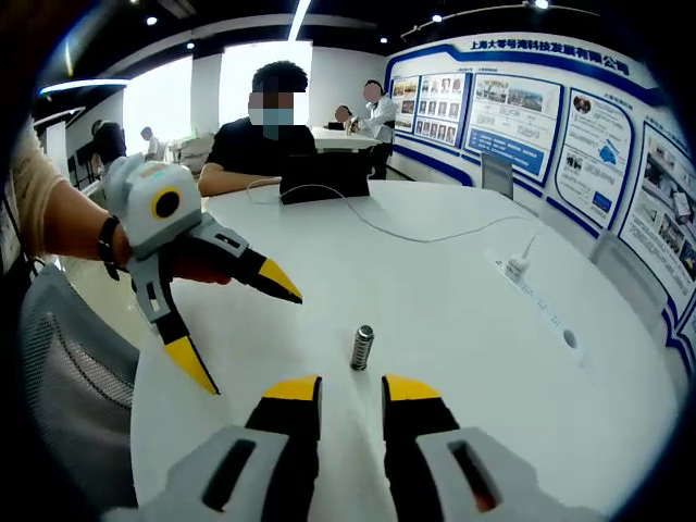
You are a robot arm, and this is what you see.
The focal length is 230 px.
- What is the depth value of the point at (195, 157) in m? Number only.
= 3.14
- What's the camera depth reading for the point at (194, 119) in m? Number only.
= 2.71
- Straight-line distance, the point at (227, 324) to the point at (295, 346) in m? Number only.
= 0.09
